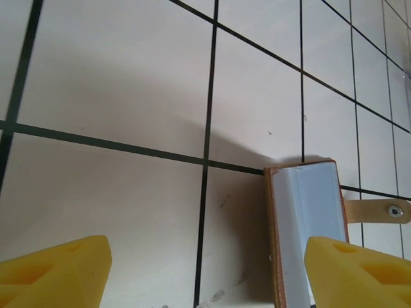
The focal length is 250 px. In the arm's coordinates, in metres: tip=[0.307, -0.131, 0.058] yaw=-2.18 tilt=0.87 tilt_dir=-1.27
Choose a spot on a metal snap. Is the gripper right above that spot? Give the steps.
Metal snap: at (397, 211)
Spot straight below the gripper: (152, 234)
Gap right in the picture: about 0.204 m
Gap up in the picture: about 0.010 m
Picture right, in the arm's axes = (cos(yaw), sin(yaw)) = (cos(-2.18), sin(-2.18)) = (-0.572, -0.820)
Picture up, in the arm's axes = (-sin(yaw), cos(yaw)) = (0.820, -0.572)
Move = gap right * picture right + gap up * picture up = 0.204 * (-0.572, -0.820) + 0.010 * (0.820, -0.572) = (-0.108, -0.173) m
New position = tip + move = (0.307, -0.131) + (-0.108, -0.173) = (0.199, -0.304) m
Length of the move = sqrt((-0.108)^2 + (-0.173)^2) = 0.204 m
Lined up (within 0.02 m)? 0.204 >= 0.02, so no
